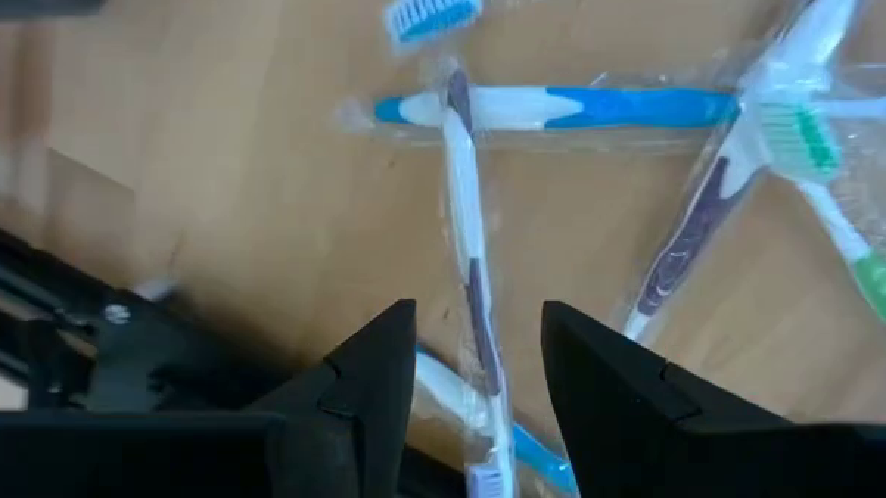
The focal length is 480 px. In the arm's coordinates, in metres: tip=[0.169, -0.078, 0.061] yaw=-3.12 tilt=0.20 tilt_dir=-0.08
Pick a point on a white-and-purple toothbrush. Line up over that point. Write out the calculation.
White-and-purple toothbrush: pixel (465, 262)
Going straight down, the gripper lands at: (500, 226)
Offset right in the picture ≈ -0.011 m
Offset up in the picture ≈ -0.010 m
Picture right, in the arm's axes = (cos(yaw), sin(yaw)) = (cos(-3.12), sin(-3.12)) = (-1.000, -0.022)
Picture up, in the arm's axes = (-sin(yaw), cos(yaw)) = (0.022, -1.000)
Move = offset right · picture right + offset up · picture up = -0.011 · (-1.000, -0.022) + (-0.010) · (0.022, -1.000) = (0.011, 0.010) m
Target = tip + move = (0.169, -0.078) + (0.011, 0.010) = (0.180, -0.068) m
Distance to move = √(0.011² + 0.010²) = 0.015 m
Lined up before the move (within 0.02 m)? 0.015 < 0.02, so yes
